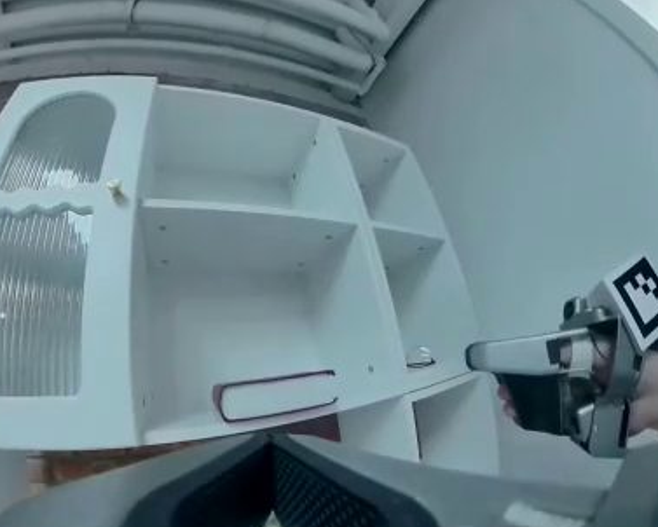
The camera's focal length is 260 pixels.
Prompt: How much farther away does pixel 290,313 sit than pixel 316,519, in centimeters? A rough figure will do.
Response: ~56 cm

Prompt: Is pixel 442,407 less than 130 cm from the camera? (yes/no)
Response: yes

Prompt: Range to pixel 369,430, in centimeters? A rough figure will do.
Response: ~48 cm

